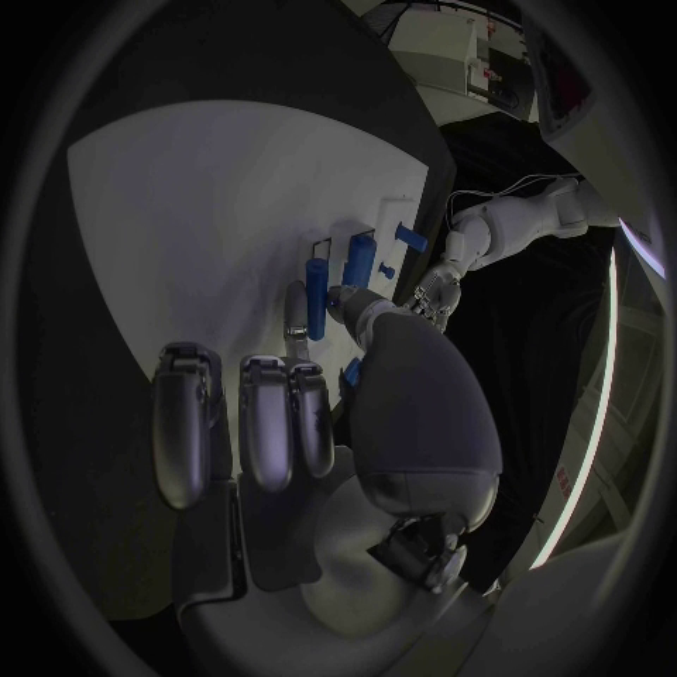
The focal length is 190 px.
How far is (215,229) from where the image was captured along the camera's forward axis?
7.9 cm

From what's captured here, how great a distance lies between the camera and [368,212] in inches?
7.23

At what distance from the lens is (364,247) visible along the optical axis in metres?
0.150

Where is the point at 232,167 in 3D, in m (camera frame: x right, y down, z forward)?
(-0.050, -0.067, 0.070)

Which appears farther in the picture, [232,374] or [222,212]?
[232,374]

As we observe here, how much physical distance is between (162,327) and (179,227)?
0.042 metres

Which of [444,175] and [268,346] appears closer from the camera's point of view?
[268,346]

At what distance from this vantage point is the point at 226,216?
80 millimetres

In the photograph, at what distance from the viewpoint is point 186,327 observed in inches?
3.44

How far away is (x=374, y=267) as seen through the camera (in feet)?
0.794

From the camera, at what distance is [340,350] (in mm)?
290

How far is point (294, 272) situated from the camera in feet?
0.463

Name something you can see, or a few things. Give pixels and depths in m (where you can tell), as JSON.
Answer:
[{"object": "upright block", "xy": [316, 296]}, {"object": "board", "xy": [213, 240], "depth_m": 0.081}]

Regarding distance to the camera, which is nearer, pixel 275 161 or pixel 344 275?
pixel 275 161

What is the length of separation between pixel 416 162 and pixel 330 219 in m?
0.199

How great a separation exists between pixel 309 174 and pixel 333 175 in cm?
2.5

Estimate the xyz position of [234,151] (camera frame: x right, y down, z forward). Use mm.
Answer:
(-48, -72, 67)

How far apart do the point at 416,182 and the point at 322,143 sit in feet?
0.739
